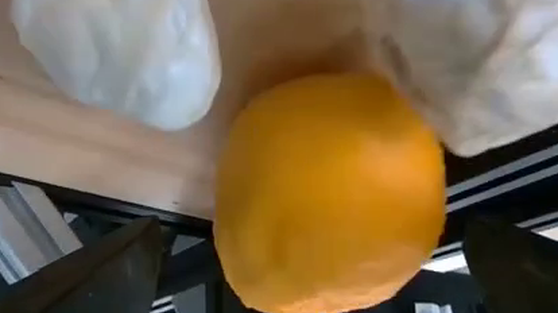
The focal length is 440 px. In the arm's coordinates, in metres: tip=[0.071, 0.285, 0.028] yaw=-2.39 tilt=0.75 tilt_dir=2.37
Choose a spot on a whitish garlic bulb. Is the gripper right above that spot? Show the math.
Whitish garlic bulb: at (112, 18)
Going straight down, the gripper lands at: (315, 122)
Gap right in the image: about -0.033 m
Gap up in the image: about 0.060 m
Image right, in the arm's axes = (cos(yaw), sin(yaw)) = (cos(-2.39), sin(-2.39)) = (-0.731, -0.683)
Image up, in the arm's axes = (-sin(yaw), cos(yaw)) = (0.683, -0.731)
Move = gap right * image right + gap up * image up = -0.033 * (-0.731, -0.683) + 0.060 * (0.683, -0.731) = (0.065, -0.021) m
Goal = tip + move = (0.071, 0.285) + (0.065, -0.021) = (0.136, 0.264) m
Length of the move = sqrt(0.065^2 + (-0.021)^2) = 0.068 m
Lined up (within 0.02 m)? 0.068 >= 0.02, so no
